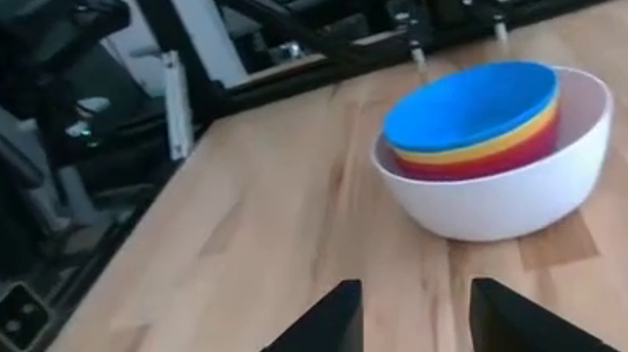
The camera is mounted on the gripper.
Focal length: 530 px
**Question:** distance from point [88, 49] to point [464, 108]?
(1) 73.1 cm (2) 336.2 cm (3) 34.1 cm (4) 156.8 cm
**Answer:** 1

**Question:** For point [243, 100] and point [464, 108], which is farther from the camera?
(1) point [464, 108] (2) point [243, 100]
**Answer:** 2

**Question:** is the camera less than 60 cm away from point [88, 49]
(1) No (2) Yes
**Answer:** 1

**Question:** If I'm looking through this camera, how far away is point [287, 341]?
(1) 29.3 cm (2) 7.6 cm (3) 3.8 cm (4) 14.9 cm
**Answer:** 2

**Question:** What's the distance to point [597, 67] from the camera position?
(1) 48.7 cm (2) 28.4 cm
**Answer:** 1

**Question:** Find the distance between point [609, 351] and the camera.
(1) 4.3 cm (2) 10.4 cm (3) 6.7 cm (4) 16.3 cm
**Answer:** 3

